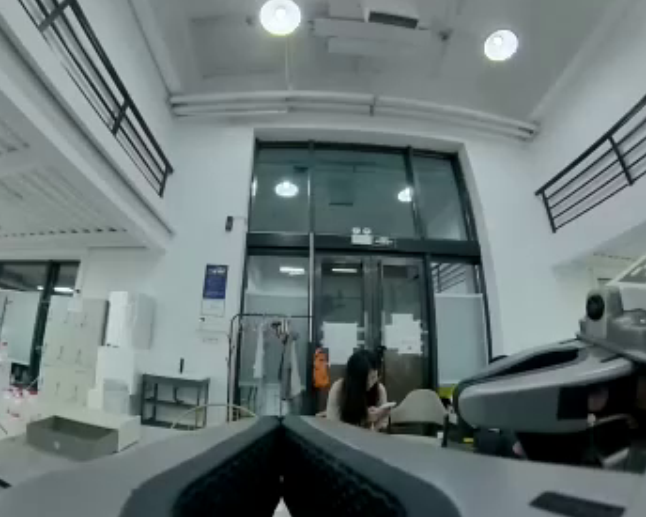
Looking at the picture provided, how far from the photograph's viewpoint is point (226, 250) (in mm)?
3523

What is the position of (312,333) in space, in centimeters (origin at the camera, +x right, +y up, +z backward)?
(-12.0, -95.4, -351.9)

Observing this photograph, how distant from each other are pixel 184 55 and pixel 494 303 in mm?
5985

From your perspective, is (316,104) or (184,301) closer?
(184,301)

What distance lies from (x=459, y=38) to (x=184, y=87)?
4.378 meters

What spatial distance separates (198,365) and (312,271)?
189.8 centimetres

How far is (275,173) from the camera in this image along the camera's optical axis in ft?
14.330

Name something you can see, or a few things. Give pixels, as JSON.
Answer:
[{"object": "box", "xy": [70, 437]}]

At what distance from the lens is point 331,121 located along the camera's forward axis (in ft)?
14.469

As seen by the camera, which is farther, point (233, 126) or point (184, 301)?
point (233, 126)

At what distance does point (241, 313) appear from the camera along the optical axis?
11.295 ft

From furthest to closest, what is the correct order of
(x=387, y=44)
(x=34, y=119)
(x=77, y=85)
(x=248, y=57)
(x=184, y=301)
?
(x=248, y=57), (x=387, y=44), (x=184, y=301), (x=77, y=85), (x=34, y=119)

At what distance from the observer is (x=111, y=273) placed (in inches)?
126.88

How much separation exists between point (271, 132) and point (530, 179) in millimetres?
4481

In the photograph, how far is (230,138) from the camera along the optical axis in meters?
4.152

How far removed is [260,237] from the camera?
3843 mm

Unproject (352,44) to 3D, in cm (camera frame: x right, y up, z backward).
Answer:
(49.5, 305.7, -360.5)

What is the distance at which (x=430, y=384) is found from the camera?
11.401 ft
